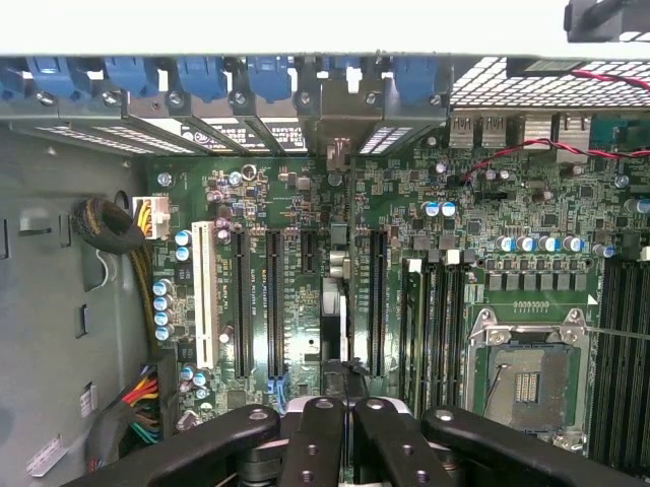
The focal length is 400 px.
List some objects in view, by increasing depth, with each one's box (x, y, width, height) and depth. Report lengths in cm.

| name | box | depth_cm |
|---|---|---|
| blue plastic clip | [26, 57, 65, 43] | 11.1 |
| blue plastic clip | [177, 56, 51, 46] | 11.1 |
| blue plastic clip | [393, 56, 45, 50] | 11.1 |
| blue plastic clip | [105, 57, 53, 40] | 11.2 |
| blue plastic clip | [247, 56, 44, 47] | 11.2 |
| blue plastic clip | [323, 56, 38, 15] | 11.5 |
| white PCI slot | [192, 221, 26, 147] | 22.7 |
| black memory slot | [369, 230, 18, 146] | 23.1 |
| blue capacitor | [175, 230, 16, 17] | 23.2 |
| black expansion slot | [231, 231, 22, 147] | 23.2 |
| black expansion slot | [265, 230, 20, 148] | 23.6 |
| blue capacitor | [154, 325, 20, 16] | 23.6 |
| black expansion slot | [301, 230, 17, 44] | 23.6 |
| black memory slot | [418, 266, 21, 146] | 23.8 |
| black memory slot | [446, 265, 18, 141] | 23.8 |
| black memory slot | [430, 264, 19, 143] | 24.1 |
| green motherboard | [148, 141, 502, 309] | 24.2 |
| black memory slot | [398, 259, 12, 140] | 24.7 |
| black expansion slot | [588, 259, 62, 216] | 25.1 |

